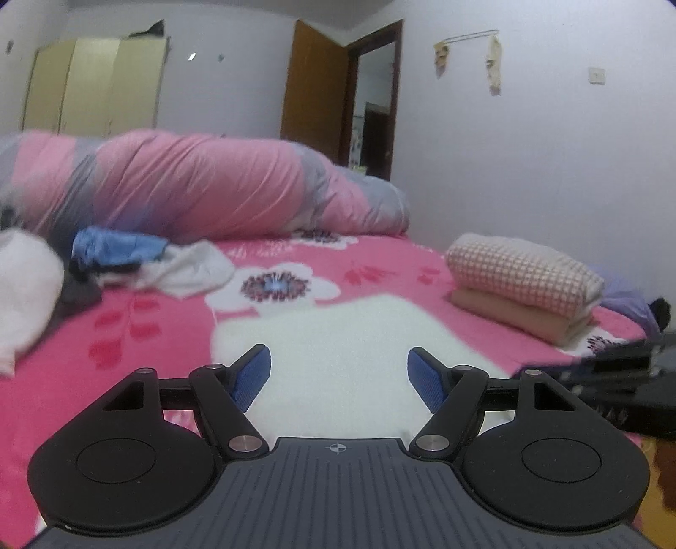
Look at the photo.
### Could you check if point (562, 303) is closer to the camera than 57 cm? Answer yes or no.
yes

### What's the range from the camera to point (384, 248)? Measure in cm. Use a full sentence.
From the viewpoint of this photo, point (384, 248) is 92.0 cm away.

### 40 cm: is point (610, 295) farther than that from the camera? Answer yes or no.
yes

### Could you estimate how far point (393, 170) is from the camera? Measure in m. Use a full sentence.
Along the camera's viewing axis, point (393, 170) is 2.135 m out.

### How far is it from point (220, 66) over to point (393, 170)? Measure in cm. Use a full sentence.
The straight-line distance between point (220, 66) and point (393, 170) is 164.5 cm.

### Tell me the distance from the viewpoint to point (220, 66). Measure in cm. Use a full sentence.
From the viewpoint of this photo, point (220, 66) is 200.9 cm away.

